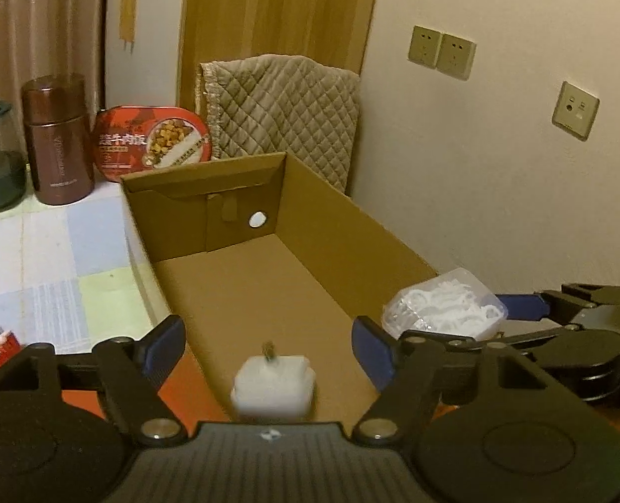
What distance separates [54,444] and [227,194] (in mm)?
408

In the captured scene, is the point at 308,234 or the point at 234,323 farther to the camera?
the point at 308,234

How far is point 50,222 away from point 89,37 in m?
1.038

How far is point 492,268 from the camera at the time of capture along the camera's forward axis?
791mm

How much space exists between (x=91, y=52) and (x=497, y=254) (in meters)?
1.470

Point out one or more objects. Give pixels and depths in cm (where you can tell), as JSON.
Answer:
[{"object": "brown flask", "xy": [58, 140], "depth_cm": 43.6}, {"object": "white plug adapter", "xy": [272, 386]}, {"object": "red meal tin", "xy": [153, 142], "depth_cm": 55.1}, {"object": "open cardboard box", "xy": [329, 214], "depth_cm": 41.6}]

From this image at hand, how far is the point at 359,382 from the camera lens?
365 mm

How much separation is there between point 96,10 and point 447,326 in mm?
1452

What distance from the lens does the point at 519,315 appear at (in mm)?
237

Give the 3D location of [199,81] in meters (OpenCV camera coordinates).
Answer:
(-0.208, -0.328, 0.641)

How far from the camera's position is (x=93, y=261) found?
0.415 m

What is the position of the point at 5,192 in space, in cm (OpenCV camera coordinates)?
(-47.2, -8.8, 43.2)

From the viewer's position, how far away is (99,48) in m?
1.066

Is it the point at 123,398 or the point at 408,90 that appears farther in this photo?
the point at 408,90

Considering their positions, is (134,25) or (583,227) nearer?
(583,227)

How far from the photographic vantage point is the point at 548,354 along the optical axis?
0.430 feet

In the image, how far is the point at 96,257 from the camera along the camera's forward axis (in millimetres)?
424

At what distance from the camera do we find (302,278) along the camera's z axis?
471 millimetres
